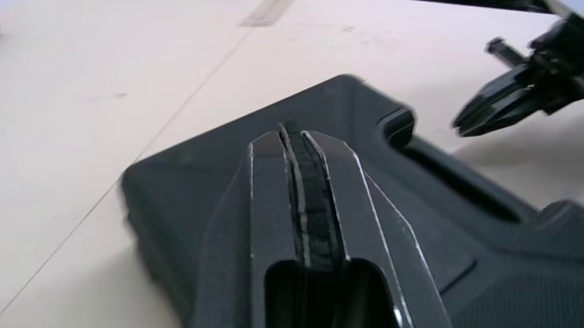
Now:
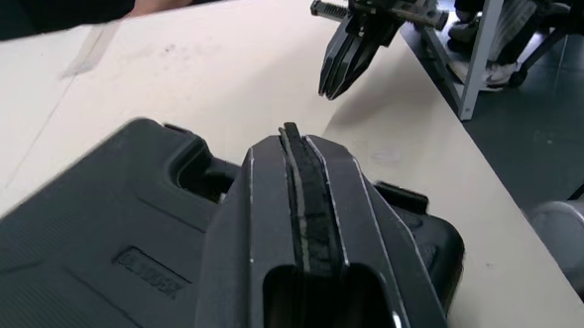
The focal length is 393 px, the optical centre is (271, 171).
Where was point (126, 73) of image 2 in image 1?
[303, 38]
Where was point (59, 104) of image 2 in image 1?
[240, 46]
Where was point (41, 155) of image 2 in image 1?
[222, 83]
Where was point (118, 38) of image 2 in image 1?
[297, 4]
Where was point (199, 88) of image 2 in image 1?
[376, 72]
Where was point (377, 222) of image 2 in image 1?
on the gripper
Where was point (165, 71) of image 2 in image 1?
[341, 47]
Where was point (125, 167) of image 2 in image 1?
[339, 115]
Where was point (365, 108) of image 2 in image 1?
[556, 144]
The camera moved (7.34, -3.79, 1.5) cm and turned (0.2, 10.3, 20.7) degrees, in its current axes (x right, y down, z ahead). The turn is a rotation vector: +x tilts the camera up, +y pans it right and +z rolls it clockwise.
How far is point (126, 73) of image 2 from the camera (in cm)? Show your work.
Same point in image 1: (303, 38)
Lens distortion: small
Corrected for the turn = (303, 38) rotated by (-0.2, -10.3, -20.7) degrees = (184, 48)
Shift in x = 184 - 126 = 58 px
Pixels from centre = 184 - 271 = -87 px
Depth = (focal length * move right - pixels from centre * move ahead) / shift = (393 * 7.34 - (-87) * 1.5) / 58 = (2884.62 - (-130.5)) / 58 = 3015.12 / 58 = 52.0 cm
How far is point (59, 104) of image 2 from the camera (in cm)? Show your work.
Same point in image 1: (240, 46)
Lens distortion: small
Corrected for the turn = (240, 46) rotated by (-0.2, -10.3, -20.7) degrees = (124, 75)
Shift in x = 124 - 59 = 65 px
Pixels from centre = 124 - 271 = -147 px
Depth = (focal length * move right - pixels from centre * move ahead) / shift = (393 * 7.34 - (-147) * 1.5) / 65 = (2884.62 - (-220.5)) / 65 = 3105.12 / 65 = 47.8 cm
